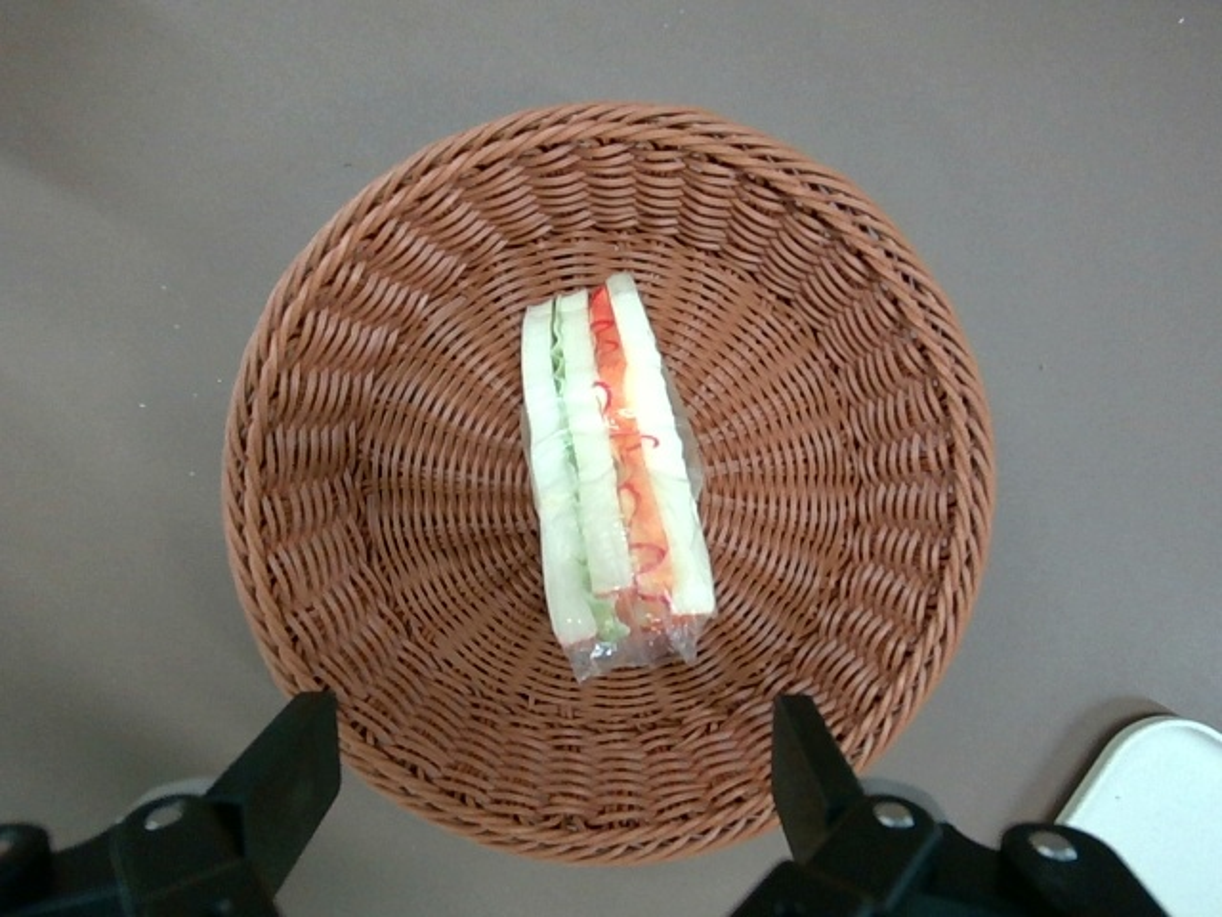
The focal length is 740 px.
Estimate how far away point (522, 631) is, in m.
0.327
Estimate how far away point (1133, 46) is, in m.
0.324
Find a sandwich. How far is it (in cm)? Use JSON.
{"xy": [613, 478], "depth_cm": 22.8}
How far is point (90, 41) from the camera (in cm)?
31.1
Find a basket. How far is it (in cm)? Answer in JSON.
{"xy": [384, 362], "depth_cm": 31.5}
